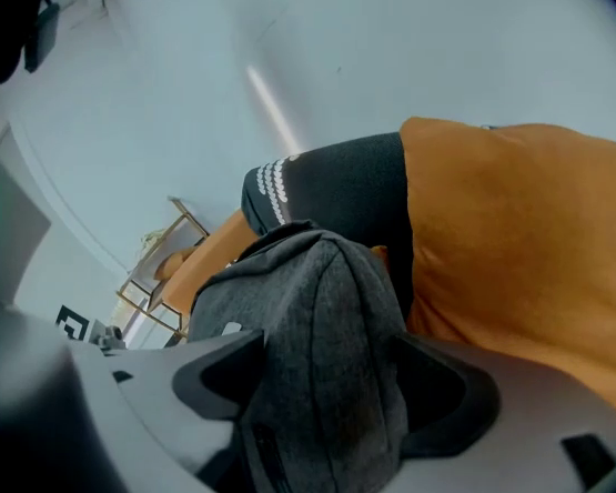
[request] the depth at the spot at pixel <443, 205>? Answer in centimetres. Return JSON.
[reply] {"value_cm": 11.2}
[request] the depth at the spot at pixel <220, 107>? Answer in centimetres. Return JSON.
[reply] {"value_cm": 44.5}
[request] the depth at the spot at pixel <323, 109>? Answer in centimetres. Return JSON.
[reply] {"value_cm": 26.2}
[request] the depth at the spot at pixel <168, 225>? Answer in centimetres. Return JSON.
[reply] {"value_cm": 95.8}
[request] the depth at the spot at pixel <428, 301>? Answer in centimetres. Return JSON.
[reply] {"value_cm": 15.5}
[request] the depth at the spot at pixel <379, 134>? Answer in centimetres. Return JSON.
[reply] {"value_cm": 22.3}
